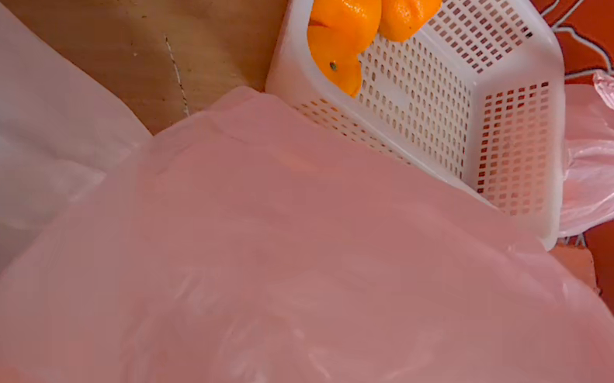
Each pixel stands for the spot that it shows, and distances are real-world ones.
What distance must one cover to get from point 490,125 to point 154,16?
1.316 ft

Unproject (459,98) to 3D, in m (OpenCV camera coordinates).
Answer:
(0.192, -0.107, 0.638)

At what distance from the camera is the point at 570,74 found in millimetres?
823

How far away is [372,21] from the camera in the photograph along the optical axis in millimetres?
460

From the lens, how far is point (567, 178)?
55.2 cm

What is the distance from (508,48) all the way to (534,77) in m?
0.046

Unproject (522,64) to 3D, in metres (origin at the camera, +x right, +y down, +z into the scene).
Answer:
(0.266, -0.144, 0.623)

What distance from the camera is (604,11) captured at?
2.561ft

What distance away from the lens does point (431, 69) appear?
0.614 metres

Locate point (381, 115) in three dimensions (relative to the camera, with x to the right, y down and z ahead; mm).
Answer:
(80, -71, 538)

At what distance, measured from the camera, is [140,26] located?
41.0 cm

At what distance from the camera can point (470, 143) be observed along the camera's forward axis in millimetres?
627

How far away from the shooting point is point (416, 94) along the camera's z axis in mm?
584

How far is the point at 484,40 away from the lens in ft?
2.021
